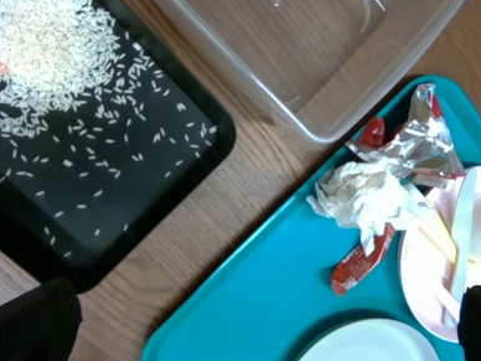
[request] Say whether the arm needs to shift left or right to align with the black tray at column 55, row 245.
[reply] left
[request] Does the red sachet at column 350, row 279 sit on the left-hand side of the gripper in this picture? Write 1 for yes and 0 for no.
[reply] 0
[request] How far must you still advance to be level with the red sachet at column 350, row 279? Measure in inches.
[reply] approx. 8.7 inches
[request] Forward gap along the approach axis between gripper tips and the black tray at column 55, row 245? Measure in inches.
[reply] approx. 7.5 inches
